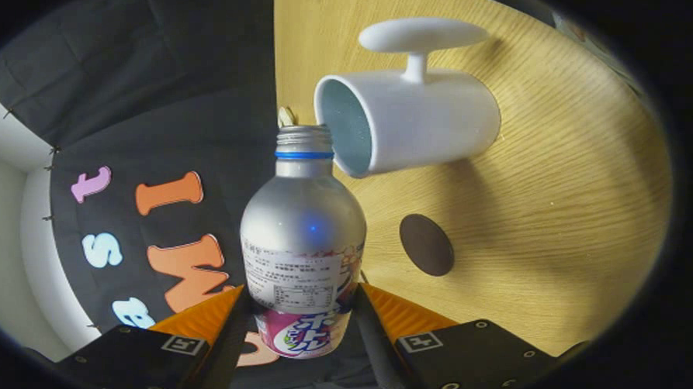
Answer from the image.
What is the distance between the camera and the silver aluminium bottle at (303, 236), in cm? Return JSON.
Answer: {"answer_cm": 9.9}
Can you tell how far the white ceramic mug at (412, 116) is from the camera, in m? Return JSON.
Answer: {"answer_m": 0.096}
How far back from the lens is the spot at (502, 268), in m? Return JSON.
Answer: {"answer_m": 0.142}
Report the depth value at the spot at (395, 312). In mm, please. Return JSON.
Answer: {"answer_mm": 105}
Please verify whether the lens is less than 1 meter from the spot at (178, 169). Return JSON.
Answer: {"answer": true}
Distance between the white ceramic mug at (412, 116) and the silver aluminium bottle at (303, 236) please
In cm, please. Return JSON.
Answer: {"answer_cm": 7.0}
